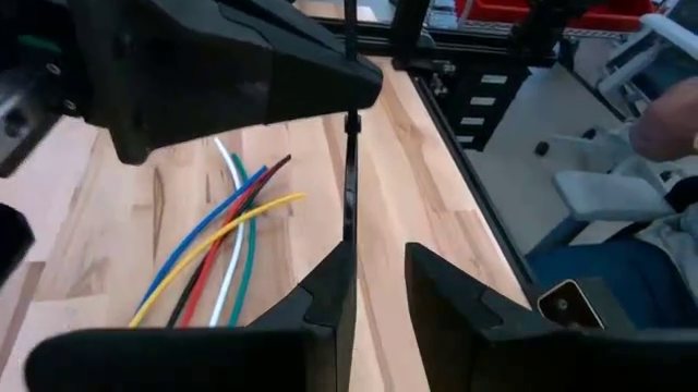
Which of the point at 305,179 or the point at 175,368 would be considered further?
the point at 305,179

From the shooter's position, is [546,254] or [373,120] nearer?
[373,120]

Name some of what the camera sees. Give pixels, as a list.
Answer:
- thin black zip tie (351, 186)

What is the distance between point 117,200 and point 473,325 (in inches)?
12.32

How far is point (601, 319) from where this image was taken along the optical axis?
23.3 centimetres

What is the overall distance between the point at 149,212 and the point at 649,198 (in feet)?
2.45

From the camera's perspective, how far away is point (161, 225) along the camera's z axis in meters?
0.28

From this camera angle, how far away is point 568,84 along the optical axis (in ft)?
6.88

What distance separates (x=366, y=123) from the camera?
410 millimetres

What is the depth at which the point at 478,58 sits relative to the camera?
1.790 feet

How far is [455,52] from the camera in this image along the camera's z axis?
1.756 feet

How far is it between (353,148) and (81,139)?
318 mm

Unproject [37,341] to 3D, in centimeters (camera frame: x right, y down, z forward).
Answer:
(-19.4, 8.8, 21.6)

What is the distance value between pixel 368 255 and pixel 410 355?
0.08m

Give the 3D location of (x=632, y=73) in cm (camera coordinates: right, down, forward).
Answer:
(92.5, -41.6, 115.3)

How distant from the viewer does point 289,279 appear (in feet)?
0.88

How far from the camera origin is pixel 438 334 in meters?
0.08

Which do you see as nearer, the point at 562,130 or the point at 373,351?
the point at 373,351
